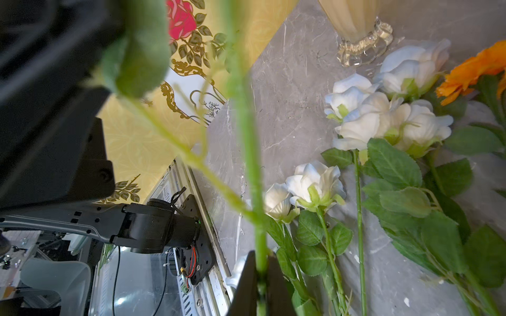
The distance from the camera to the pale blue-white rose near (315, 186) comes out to 24.0 cm.
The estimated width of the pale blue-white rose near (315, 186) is 7.1 cm.
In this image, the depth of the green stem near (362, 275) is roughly 21.2 cm.
